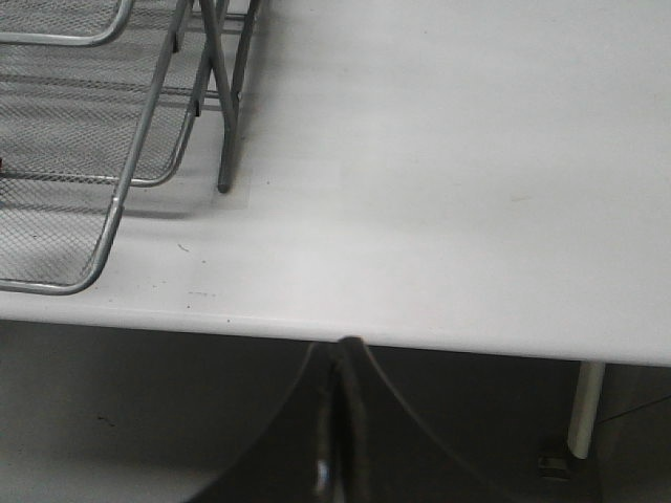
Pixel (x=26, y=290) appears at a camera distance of 28.7 centimeters.
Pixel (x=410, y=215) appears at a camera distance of 41.8 centimeters.
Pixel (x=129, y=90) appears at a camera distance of 46.5 centimeters.
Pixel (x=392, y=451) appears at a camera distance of 7.1 centimeters.
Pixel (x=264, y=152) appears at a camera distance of 44.7 centimeters.
